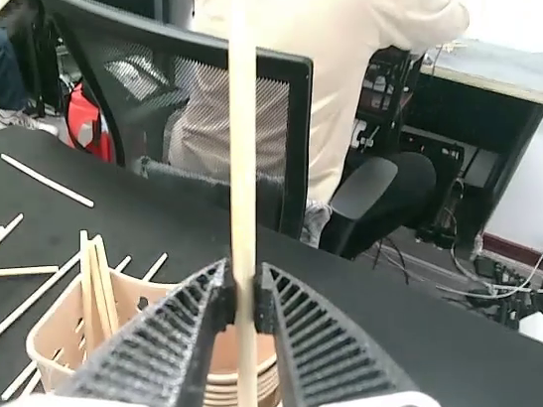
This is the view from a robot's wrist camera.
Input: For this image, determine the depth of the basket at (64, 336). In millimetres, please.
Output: About 282 millimetres.
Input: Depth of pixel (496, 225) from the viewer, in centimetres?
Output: About 174.5 centimetres.
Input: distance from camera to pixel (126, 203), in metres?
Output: About 0.599 metres.
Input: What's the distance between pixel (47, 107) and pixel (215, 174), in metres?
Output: About 1.705 metres.
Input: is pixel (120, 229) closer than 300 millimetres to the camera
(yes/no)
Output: No.
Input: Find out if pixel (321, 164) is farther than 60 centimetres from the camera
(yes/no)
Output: Yes.
